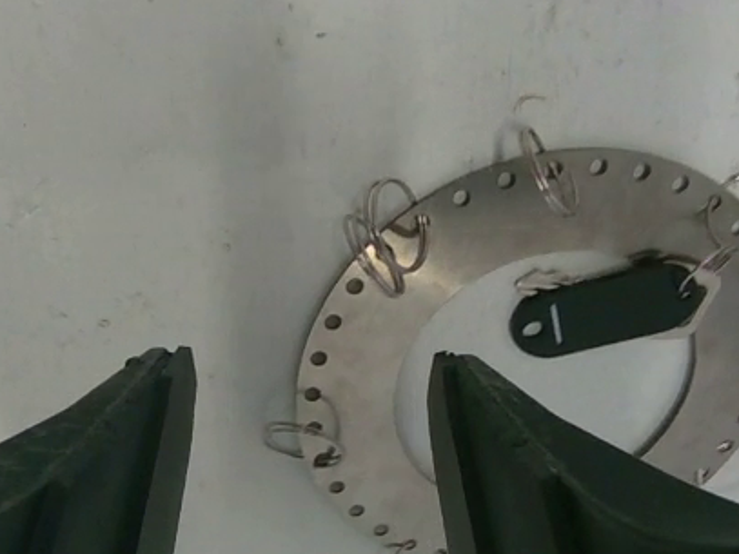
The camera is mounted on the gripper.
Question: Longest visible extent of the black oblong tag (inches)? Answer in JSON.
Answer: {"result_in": 1.9}

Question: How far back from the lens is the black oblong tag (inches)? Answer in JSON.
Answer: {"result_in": 8.3}

